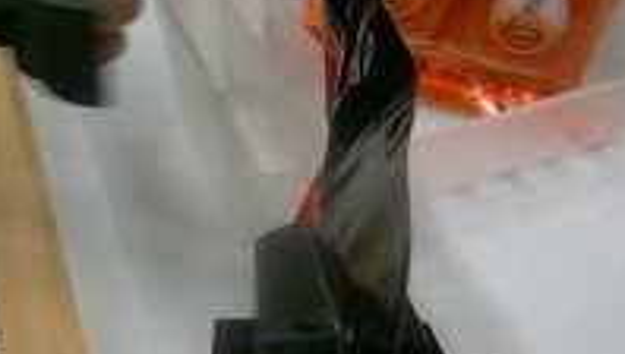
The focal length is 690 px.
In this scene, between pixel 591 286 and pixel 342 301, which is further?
pixel 591 286

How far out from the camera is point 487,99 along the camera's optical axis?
1.251 feet

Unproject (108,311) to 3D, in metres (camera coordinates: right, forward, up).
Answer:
(-0.090, 0.292, -0.059)

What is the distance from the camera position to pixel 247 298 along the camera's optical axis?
0.298 meters

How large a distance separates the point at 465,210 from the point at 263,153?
4.19 inches

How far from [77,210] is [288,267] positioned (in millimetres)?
268

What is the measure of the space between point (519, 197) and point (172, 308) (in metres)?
0.176

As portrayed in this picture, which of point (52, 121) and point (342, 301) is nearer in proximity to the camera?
point (342, 301)

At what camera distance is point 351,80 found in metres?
0.101

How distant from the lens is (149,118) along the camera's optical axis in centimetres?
38.7

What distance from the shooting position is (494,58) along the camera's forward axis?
37.3 cm

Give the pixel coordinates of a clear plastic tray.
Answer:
(598, 77)

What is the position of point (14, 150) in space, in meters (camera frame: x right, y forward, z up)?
(-0.177, 0.396, 0.016)

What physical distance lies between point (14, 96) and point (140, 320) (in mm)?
214

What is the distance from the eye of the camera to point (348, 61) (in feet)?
0.335

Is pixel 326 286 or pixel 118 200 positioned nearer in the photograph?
pixel 326 286

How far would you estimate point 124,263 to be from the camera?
1.019 feet

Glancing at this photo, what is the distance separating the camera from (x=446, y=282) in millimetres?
308
